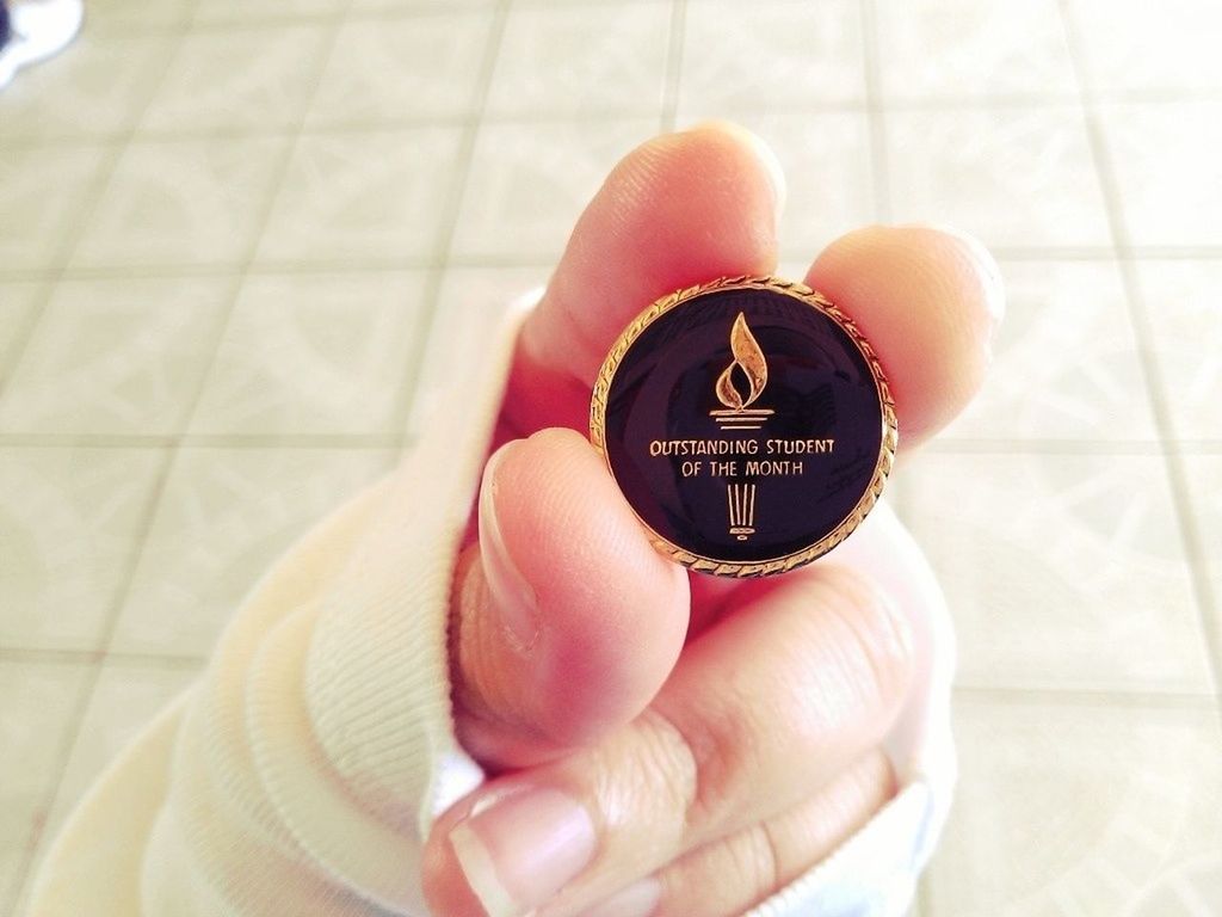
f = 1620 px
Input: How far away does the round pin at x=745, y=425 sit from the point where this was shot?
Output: I'd estimate 117 mm.
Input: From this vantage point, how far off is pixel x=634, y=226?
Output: Roughly 121 mm.
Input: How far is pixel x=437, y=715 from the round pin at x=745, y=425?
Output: That's roughly 30 mm.
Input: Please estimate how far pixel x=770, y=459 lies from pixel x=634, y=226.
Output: Best guess: 20 mm.
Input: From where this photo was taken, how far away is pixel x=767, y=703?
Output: It's about 126 mm away.
